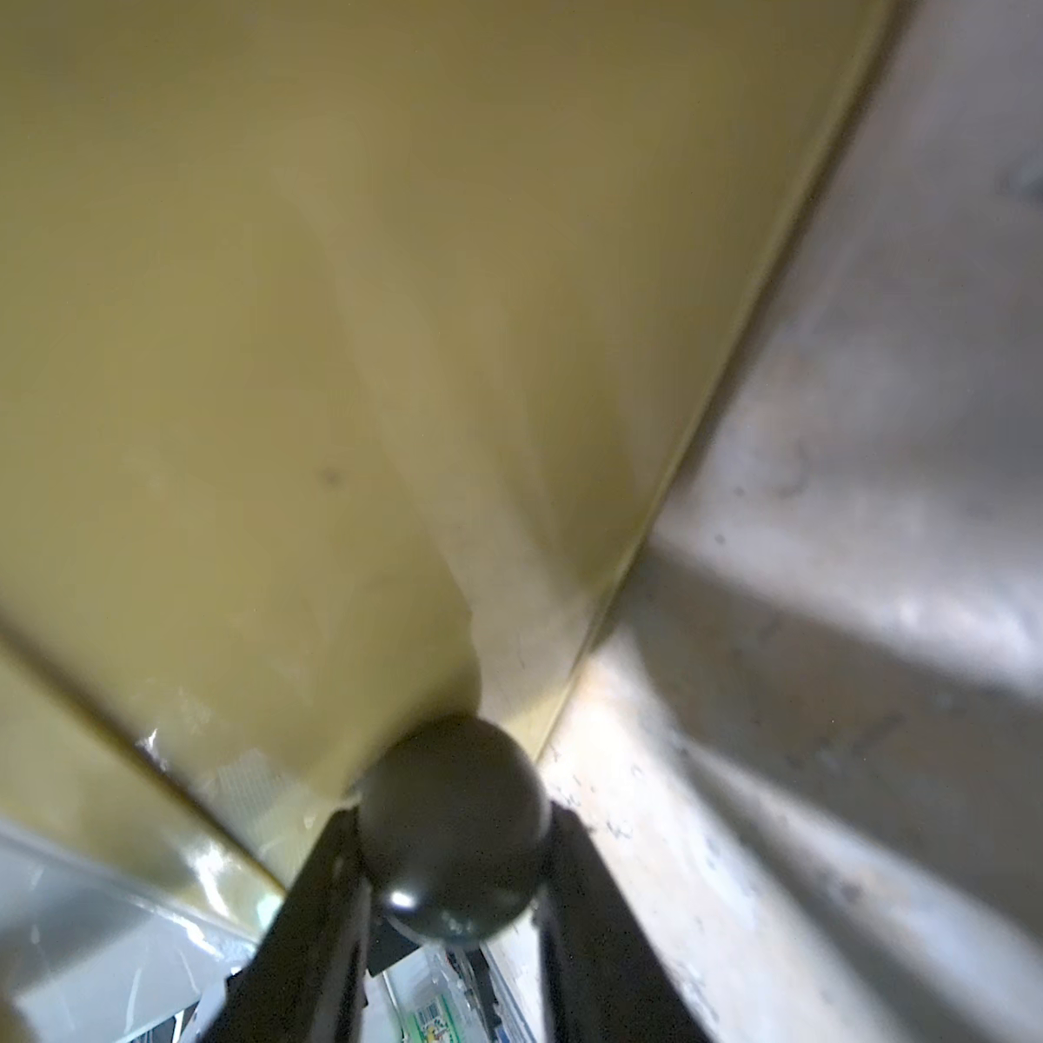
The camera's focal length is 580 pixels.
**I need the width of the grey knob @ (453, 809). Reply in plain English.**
Best guess: 2.6 cm.

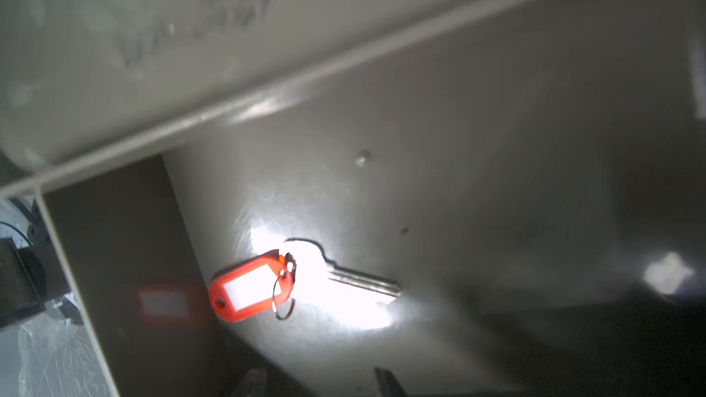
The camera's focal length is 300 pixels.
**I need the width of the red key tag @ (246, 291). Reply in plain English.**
Best guess: 2.3 cm.

